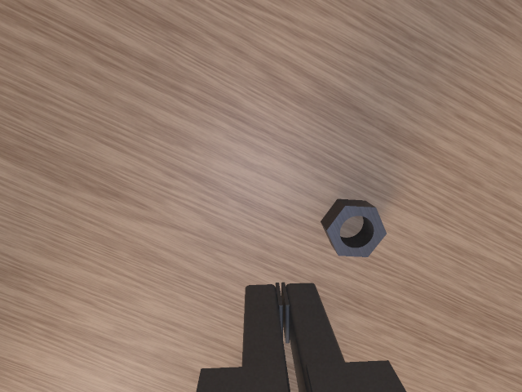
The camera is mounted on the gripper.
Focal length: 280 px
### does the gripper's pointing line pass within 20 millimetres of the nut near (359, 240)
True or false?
false

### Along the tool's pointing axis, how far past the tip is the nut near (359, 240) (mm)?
24 millimetres

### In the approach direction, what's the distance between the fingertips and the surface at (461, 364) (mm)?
30 millimetres

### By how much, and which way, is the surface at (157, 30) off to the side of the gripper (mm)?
54 millimetres left

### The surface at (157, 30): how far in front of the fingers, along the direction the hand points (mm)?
33 millimetres

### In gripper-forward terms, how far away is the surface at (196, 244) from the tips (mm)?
32 millimetres

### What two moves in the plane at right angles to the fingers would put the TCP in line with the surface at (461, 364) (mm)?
115 millimetres right and 68 millimetres down

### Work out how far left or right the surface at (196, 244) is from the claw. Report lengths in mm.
42 millimetres left

